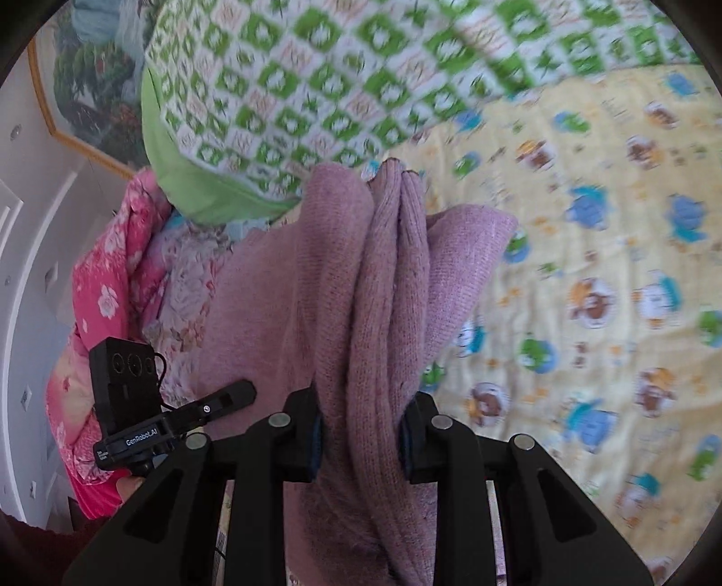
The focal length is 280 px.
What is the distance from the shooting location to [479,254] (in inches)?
4.78

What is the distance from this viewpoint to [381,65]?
0.195 meters

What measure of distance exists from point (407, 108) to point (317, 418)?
29.4 centimetres

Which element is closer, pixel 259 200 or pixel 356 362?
pixel 356 362

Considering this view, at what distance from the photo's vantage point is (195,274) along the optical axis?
0.535 meters

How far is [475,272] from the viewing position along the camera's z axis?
121 millimetres

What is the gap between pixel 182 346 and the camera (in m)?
0.500

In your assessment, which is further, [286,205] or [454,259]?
[286,205]

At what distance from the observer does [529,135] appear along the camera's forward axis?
16.3 centimetres

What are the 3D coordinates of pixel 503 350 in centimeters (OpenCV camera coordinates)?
(9.9, 3.5, 16.7)

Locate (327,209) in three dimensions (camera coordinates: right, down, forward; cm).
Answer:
(-1.2, -3.5, 10.6)

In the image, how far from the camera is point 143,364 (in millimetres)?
150

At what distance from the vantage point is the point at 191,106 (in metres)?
0.269

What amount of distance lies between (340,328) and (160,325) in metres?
0.619

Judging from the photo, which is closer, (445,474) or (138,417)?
(445,474)

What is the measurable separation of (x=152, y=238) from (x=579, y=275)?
784mm

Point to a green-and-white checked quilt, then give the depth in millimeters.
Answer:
[316,81], 227 millimeters

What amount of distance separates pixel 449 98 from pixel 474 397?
274 mm
